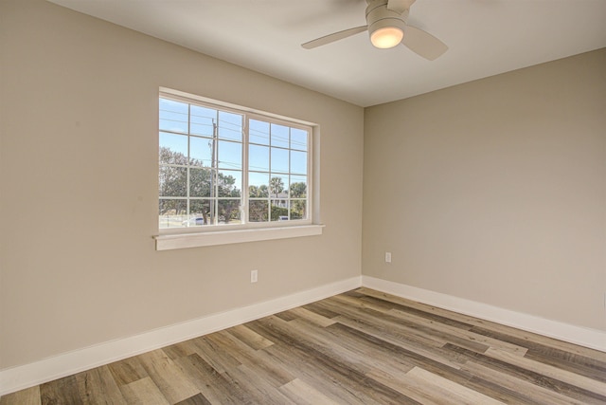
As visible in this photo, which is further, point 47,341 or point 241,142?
point 241,142

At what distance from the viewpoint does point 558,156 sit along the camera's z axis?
8.95 feet

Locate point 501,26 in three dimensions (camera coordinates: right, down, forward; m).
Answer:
(1.40, -1.24, 2.20)

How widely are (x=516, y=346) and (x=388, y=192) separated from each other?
2.04 meters

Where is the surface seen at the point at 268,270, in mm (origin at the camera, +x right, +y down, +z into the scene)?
(-353, 697, 3191)

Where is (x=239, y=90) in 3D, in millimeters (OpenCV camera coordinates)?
(-597, -1043, 2914)

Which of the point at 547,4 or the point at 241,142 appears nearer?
the point at 547,4

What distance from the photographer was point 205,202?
280 cm

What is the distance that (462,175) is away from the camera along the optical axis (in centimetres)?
332

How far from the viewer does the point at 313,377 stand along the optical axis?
210 cm

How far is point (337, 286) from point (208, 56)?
2.90 meters

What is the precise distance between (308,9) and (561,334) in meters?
3.32

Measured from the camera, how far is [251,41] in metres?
2.45

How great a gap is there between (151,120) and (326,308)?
2470mm

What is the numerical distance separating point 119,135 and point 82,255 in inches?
34.5

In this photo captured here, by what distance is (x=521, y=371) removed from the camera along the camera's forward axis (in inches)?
86.0

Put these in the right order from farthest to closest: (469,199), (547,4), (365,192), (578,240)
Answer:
(365,192)
(469,199)
(578,240)
(547,4)

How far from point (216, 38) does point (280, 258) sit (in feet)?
6.89

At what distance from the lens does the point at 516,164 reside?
116 inches

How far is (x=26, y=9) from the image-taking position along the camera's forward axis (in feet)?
6.28

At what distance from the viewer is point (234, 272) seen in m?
2.92

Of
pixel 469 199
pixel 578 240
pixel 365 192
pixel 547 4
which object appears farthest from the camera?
pixel 365 192

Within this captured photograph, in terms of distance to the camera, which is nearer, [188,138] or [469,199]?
[188,138]
